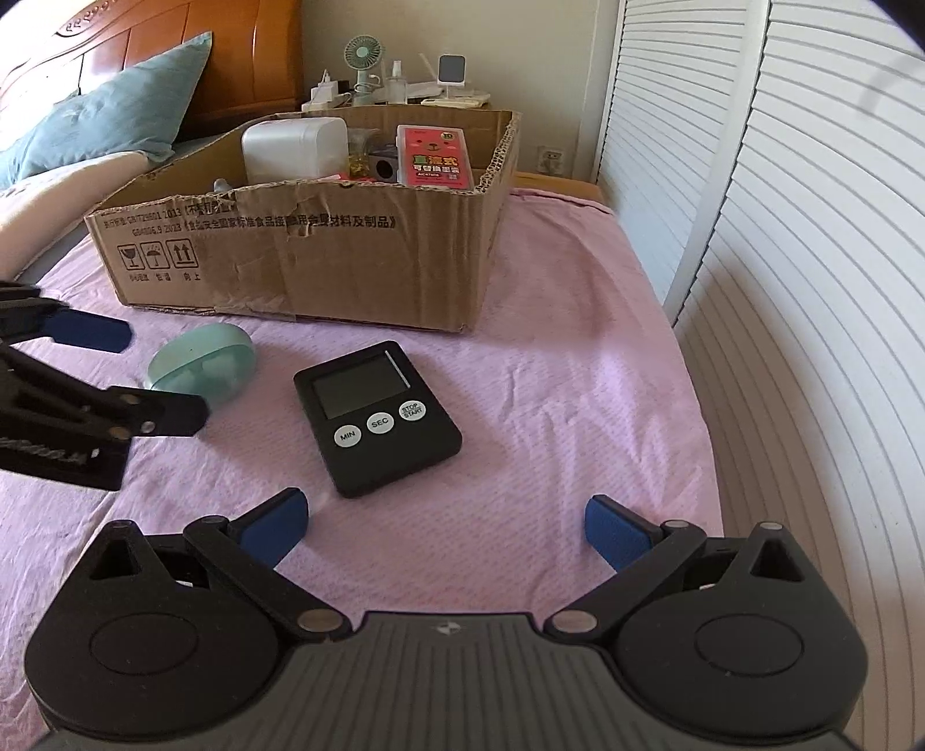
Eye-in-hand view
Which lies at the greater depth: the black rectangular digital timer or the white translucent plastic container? the white translucent plastic container
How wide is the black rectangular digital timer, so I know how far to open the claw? about 50 mm
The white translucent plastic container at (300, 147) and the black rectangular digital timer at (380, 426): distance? about 238 mm
